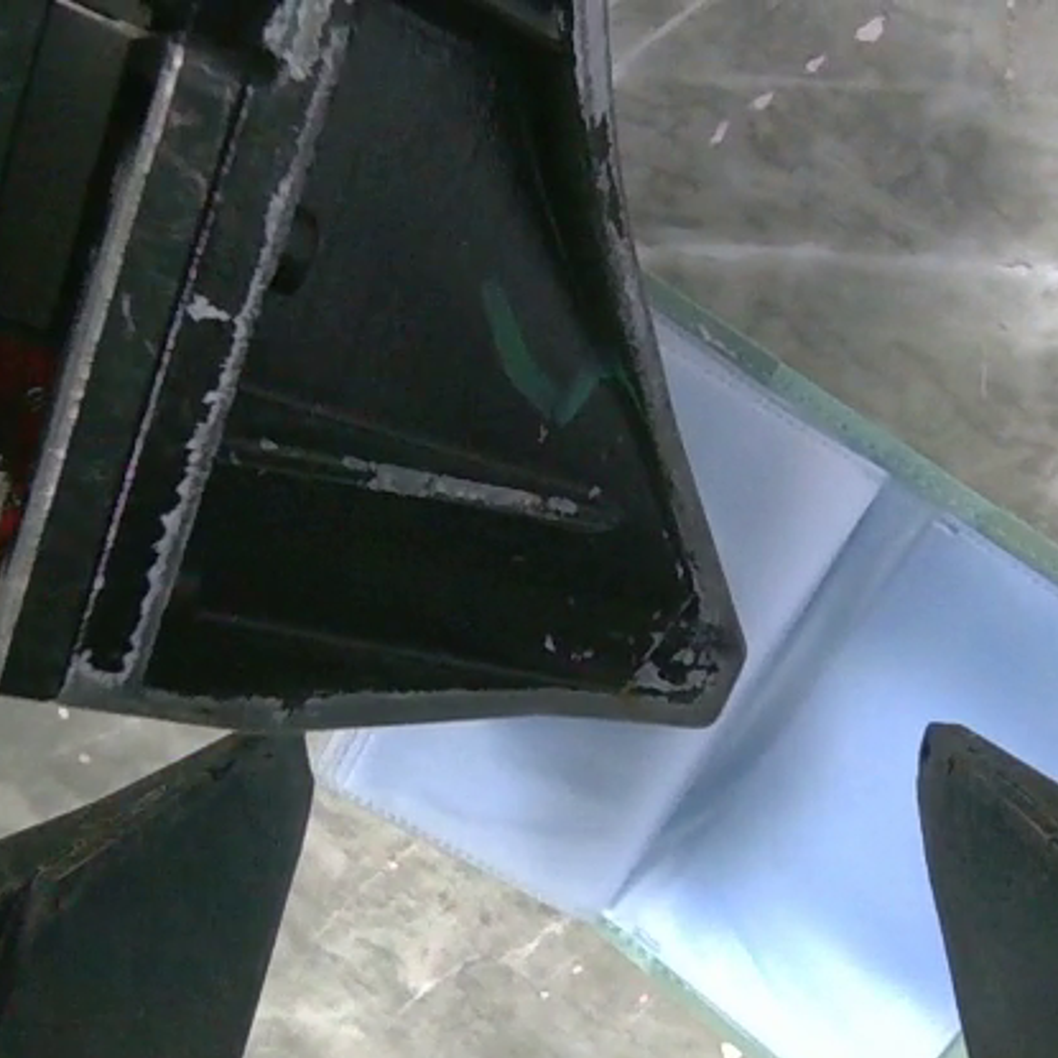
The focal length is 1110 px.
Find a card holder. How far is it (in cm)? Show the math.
Position in the image: (722, 840)
Edges: (652, 971), (971, 492)
Size in pixels = √((971 − 652)² + (971 − 492)²) = 576 px
True size ≈ 10.2 cm
Distance = focal length × true size / size in pixels = 1110 × 10.2 / 576 = 19.7 cm
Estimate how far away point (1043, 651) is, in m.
0.179
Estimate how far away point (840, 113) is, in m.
0.188
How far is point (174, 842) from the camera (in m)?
0.108
